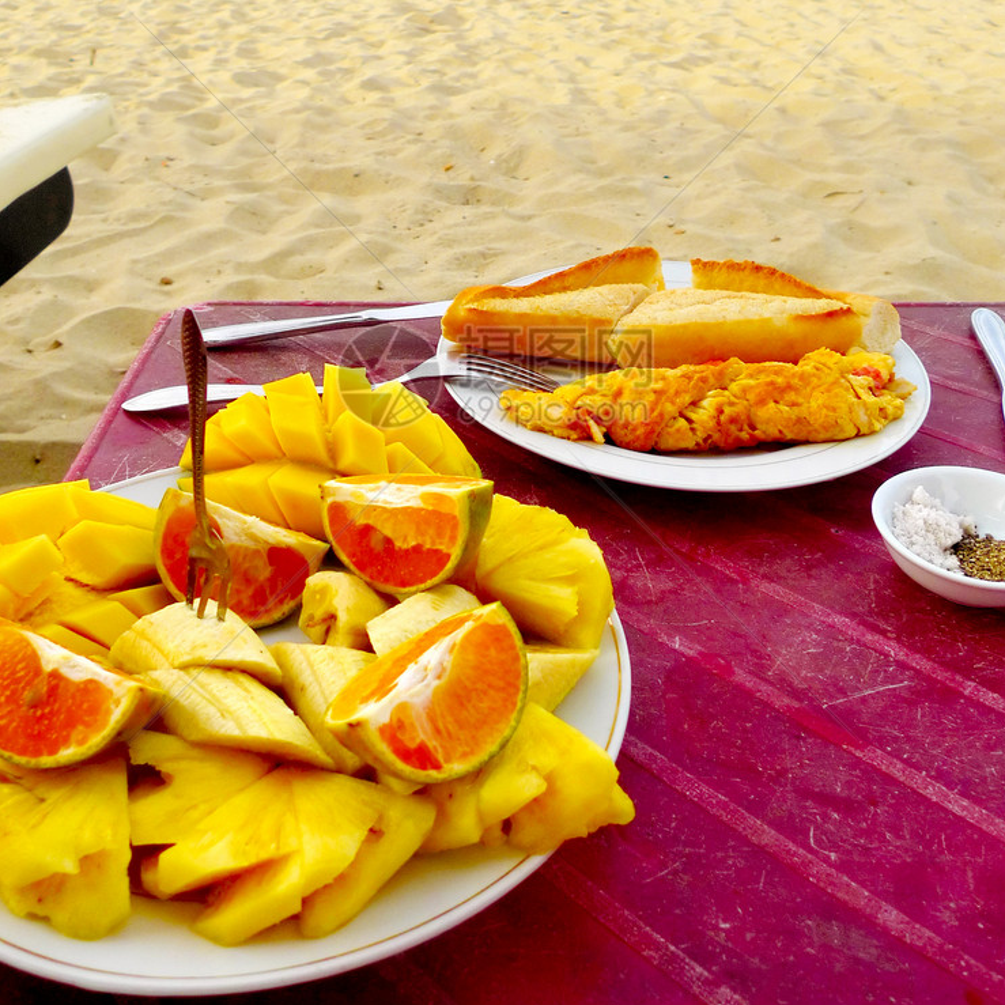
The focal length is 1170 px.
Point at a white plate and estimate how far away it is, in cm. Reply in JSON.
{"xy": [709, 465], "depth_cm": 56.8}
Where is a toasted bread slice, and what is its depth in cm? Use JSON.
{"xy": [732, 329], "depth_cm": 67.3}
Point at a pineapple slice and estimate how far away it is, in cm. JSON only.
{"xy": [268, 837], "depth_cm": 34.7}
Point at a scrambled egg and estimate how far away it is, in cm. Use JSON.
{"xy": [720, 404], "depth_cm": 59.9}
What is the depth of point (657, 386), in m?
0.601
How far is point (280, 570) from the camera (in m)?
0.460
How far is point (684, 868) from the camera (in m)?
0.405
